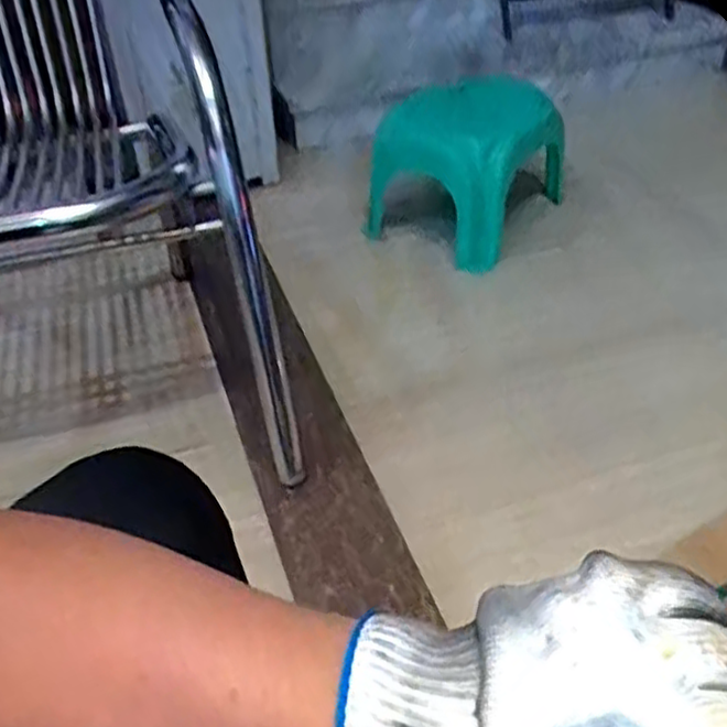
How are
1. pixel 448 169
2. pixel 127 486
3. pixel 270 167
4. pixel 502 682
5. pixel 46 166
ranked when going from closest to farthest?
pixel 502 682
pixel 127 486
pixel 46 166
pixel 448 169
pixel 270 167

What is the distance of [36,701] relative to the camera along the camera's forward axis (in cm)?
26.9

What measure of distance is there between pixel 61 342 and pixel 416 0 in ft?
5.064

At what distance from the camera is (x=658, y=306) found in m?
1.270

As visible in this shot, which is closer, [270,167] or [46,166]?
[46,166]

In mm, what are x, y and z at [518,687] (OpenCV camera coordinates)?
(45, 94, 225)

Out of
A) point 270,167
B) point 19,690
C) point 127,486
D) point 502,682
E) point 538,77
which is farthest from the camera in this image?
point 538,77

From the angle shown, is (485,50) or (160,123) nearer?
(160,123)

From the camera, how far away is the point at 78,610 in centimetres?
27.7

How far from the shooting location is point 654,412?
1143 mm

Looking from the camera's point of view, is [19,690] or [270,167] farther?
[270,167]

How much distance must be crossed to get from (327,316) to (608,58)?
140.8cm

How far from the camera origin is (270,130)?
1900mm

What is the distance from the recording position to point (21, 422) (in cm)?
107.5

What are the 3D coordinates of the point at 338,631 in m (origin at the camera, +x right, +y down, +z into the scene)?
(-0.009, 0.094, 0.274)

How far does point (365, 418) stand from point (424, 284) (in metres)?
0.375

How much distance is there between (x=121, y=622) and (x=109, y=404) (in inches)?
35.33

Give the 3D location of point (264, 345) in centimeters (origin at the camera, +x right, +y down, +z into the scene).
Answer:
(-13.3, -2.5, 105.1)

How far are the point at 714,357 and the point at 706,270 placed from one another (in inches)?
10.73

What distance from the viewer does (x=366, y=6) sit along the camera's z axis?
2254 mm

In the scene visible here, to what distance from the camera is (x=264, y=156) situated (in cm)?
192.7

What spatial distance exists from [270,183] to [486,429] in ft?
3.514

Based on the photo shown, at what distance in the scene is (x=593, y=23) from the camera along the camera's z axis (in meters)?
2.328
